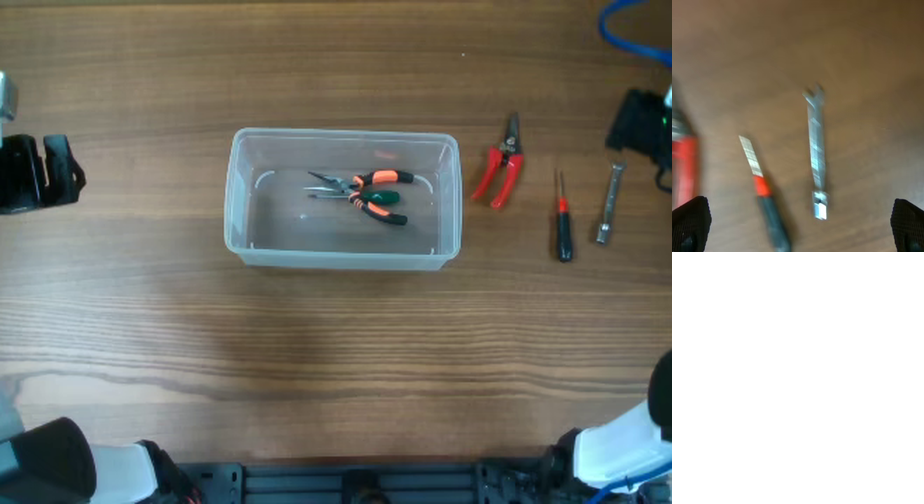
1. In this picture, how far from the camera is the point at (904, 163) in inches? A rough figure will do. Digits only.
10
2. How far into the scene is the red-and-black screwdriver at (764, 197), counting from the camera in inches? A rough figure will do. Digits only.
10
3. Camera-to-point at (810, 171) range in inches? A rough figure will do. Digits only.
11
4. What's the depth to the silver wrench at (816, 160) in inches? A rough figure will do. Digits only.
10
